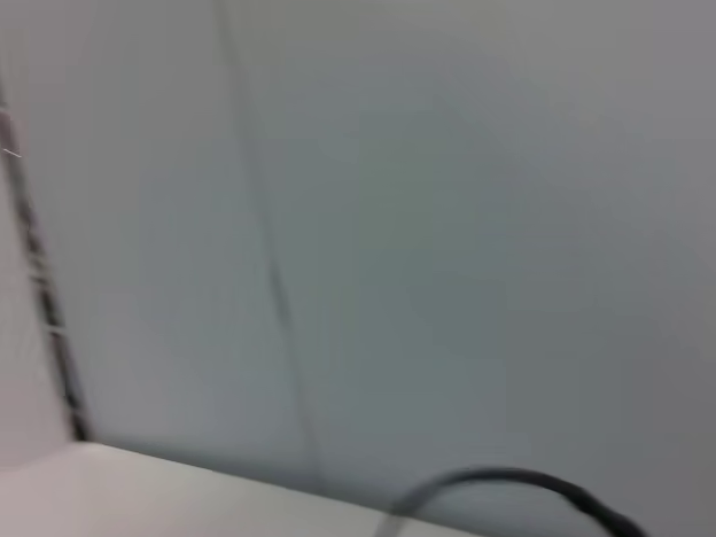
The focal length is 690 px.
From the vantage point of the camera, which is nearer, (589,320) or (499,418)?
(589,320)

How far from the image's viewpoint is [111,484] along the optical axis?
73.0 cm

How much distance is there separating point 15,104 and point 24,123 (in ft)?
0.08

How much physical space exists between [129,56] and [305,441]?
399 millimetres

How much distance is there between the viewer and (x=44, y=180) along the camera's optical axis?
32.17 inches

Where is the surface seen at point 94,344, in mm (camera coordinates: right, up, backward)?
(-315, -91, -841)

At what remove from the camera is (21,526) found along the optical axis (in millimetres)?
658

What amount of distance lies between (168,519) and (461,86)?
0.45 metres

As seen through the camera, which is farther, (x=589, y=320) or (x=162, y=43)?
(x=162, y=43)

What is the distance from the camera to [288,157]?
575 millimetres

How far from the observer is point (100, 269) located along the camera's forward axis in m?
0.79

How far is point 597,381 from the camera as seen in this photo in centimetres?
44.9

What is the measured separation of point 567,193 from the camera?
43.2 cm

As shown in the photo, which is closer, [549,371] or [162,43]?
[549,371]

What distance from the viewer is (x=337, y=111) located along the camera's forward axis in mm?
531

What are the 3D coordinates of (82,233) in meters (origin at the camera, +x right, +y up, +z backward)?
(-0.312, 0.040, -0.796)

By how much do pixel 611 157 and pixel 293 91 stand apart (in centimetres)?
25.9
